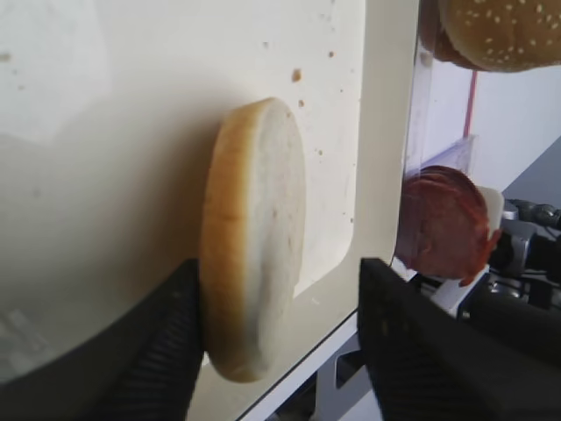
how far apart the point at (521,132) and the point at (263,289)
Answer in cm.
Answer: 53.7 centimetres
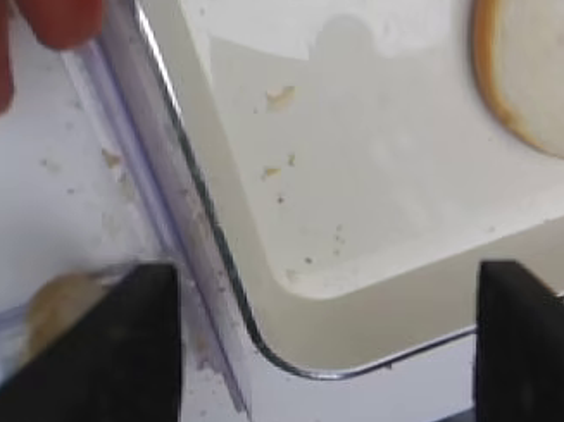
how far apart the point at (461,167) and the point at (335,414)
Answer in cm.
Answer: 10.1 centimetres
